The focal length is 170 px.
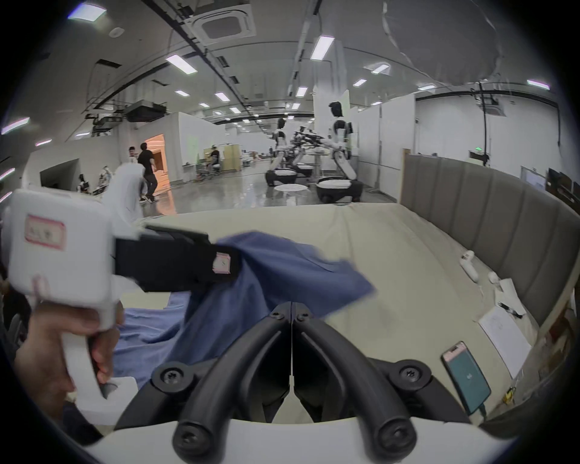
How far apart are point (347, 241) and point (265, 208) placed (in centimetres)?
56.0

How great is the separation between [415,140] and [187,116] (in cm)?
803.6

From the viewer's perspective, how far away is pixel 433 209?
67.6 centimetres

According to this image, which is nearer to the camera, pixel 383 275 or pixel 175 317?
pixel 175 317

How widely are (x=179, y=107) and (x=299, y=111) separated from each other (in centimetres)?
595.1

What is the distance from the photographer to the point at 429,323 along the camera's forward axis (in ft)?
0.84

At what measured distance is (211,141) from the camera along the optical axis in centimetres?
670.9

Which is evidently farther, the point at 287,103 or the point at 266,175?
the point at 287,103

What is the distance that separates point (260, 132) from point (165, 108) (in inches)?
174.41

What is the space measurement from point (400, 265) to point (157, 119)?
342.61 inches

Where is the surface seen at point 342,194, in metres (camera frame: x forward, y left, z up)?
(2.384, -0.765, 0.541)

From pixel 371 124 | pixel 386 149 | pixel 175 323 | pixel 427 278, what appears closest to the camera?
pixel 175 323

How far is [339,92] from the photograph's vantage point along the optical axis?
14.782 ft

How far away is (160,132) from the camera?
501.5cm

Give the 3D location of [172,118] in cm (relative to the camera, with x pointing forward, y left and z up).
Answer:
(486.8, 477.7, 462.1)

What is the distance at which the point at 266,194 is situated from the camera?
3.36 m

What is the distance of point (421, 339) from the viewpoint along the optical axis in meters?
0.23

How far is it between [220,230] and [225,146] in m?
7.37

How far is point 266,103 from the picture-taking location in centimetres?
670.5

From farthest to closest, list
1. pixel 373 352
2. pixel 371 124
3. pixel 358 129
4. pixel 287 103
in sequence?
1. pixel 287 103
2. pixel 358 129
3. pixel 371 124
4. pixel 373 352

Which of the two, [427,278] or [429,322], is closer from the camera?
[429,322]

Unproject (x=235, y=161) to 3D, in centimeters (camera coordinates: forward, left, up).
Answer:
(690.3, 238.8, 311.9)

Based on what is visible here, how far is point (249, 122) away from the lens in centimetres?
668.5
